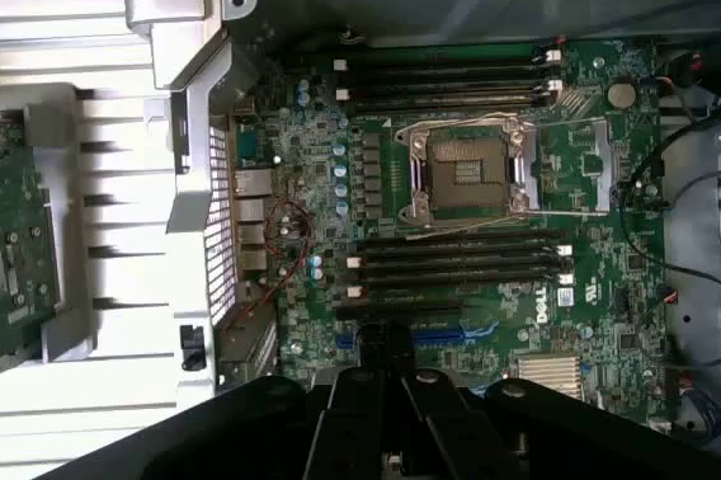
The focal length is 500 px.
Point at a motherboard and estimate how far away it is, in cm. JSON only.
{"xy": [601, 149], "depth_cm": 30.5}
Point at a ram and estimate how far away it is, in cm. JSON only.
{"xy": [461, 253], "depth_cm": 35.9}
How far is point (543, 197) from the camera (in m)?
0.361
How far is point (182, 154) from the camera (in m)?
0.224
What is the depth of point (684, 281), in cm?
36.1
